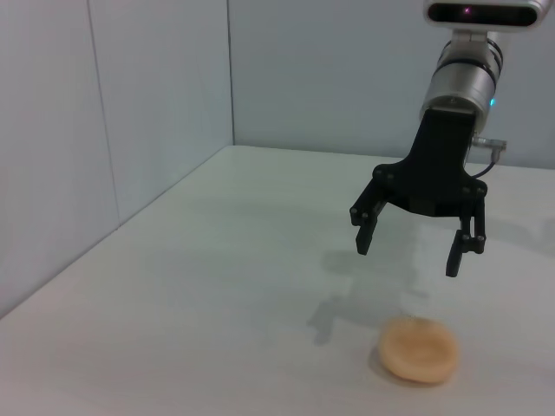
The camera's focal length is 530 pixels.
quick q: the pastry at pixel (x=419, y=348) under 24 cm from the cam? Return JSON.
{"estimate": false}
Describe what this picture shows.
A robot arm with a black two-fingered gripper hangs over a pale surface with a round tan item on it, with light-coloured panels behind.
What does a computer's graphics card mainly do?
It processes and produces the images shown on the screen.
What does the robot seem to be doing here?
It seems to be getting ready to pick something up from the table.
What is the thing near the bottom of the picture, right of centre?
It is a round, tan object that looks like a piece of bread or a pastry.
